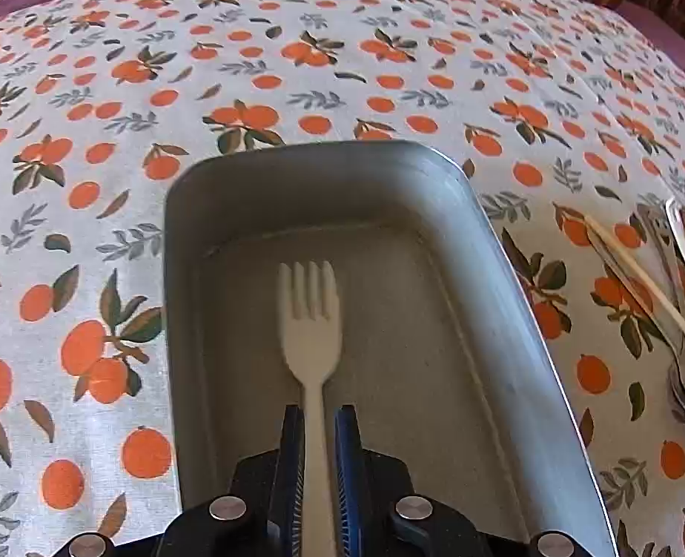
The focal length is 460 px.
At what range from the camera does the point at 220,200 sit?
0.191m

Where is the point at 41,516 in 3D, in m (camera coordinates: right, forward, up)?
(-0.122, 0.137, -0.095)

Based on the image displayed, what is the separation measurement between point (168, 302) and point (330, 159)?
3.71 inches

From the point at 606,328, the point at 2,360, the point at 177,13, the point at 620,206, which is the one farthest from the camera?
the point at 177,13

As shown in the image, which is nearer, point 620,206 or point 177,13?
point 620,206

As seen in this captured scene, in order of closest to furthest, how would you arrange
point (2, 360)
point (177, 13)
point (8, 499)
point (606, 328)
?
point (8, 499) < point (2, 360) < point (606, 328) < point (177, 13)

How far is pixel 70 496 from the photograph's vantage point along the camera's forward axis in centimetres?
14.4

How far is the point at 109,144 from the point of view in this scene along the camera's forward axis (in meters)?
0.260

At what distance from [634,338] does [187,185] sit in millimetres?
237

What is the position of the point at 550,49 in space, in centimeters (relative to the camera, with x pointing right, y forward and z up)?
(22.5, 41.2, 24.9)

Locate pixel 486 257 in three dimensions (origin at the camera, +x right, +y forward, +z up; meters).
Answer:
(0.057, 0.174, 0.009)

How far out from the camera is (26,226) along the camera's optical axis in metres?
0.218

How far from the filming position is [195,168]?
17.2 cm

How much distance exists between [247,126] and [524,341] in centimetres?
21.1

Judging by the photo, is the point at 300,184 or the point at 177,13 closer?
the point at 300,184

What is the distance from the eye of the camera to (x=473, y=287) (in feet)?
0.620

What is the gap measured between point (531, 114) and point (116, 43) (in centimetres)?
36.4

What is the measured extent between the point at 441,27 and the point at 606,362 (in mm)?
353

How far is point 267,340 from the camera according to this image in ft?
0.626

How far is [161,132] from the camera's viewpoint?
10.55 inches

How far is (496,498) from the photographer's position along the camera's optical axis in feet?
0.530

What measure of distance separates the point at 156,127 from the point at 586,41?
19.94 inches
